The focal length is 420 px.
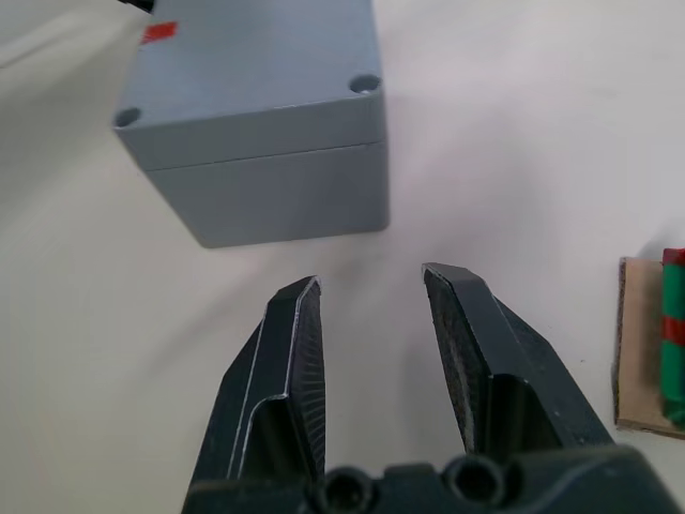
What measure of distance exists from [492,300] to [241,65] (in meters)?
0.09

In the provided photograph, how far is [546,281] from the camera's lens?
128 millimetres

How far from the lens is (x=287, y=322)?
2.98 inches

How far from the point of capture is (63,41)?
0.721 feet

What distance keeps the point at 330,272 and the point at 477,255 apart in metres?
0.05

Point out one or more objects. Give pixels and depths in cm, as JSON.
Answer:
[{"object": "lid", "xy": [252, 64], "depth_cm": 11.2}]

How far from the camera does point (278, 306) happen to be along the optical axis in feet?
0.26

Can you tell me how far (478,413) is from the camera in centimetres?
6.6

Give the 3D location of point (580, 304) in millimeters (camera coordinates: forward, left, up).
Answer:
(124, -71, -15)

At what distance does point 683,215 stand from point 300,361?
0.470 feet

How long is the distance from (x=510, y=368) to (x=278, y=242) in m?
0.10

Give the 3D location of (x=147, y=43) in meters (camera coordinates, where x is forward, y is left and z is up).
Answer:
(0.124, 0.059, 0.063)

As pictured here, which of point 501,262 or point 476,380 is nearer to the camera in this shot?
point 476,380

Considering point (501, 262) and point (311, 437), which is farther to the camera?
point (501, 262)

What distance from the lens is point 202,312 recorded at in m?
0.13

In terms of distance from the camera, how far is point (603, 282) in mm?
128

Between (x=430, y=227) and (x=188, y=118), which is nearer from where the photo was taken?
(x=188, y=118)

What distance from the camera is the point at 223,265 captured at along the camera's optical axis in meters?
0.14
